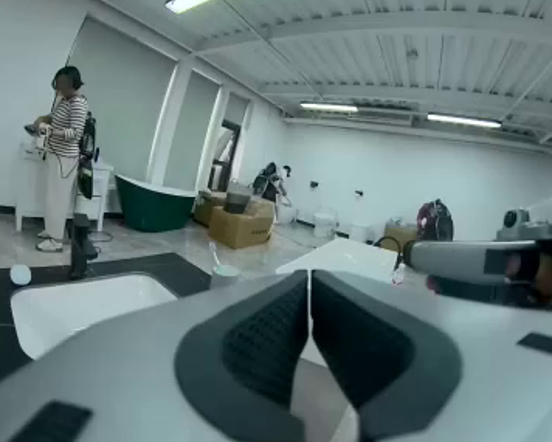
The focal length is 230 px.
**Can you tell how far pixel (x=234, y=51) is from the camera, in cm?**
310.6 cm

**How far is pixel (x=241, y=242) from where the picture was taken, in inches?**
132.7 in

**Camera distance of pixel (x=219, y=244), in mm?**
3391 mm

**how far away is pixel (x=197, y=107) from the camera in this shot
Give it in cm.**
378.0 cm

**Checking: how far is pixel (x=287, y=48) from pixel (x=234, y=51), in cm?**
101.3 cm

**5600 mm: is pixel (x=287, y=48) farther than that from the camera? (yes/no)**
no

